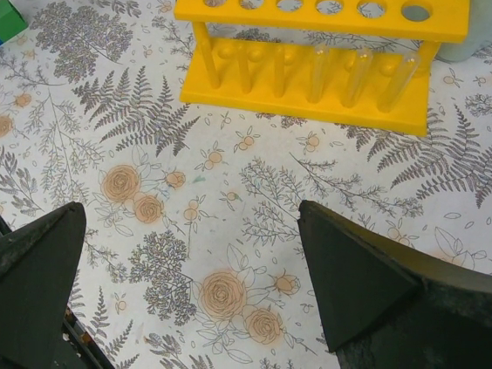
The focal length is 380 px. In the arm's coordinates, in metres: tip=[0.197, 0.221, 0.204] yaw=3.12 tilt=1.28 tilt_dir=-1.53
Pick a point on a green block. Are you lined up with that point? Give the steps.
Green block: at (3, 17)
Where the gripper would land if lowered vertically: (241, 272)
Gap right in the image ≈ -0.274 m
Gap up in the image ≈ 0.308 m
Image right, in the arm's axes = (cos(yaw), sin(yaw)) = (cos(3.12), sin(3.12)) = (-1.000, 0.022)
Image up, in the arm's axes = (-sin(yaw), cos(yaw)) = (-0.022, -1.000)
Move = gap right · image right + gap up · image up = -0.274 · (-1.000, 0.022) + 0.308 · (-0.022, -1.000) = (0.267, -0.314) m
New position = tip + move = (0.197, 0.221) + (0.267, -0.314) = (0.464, -0.093) m
Distance to move = √(0.267² + (-0.314)²) = 0.412 m
Lined up (within 0.02 m)? 0.412 ≥ 0.02, so no
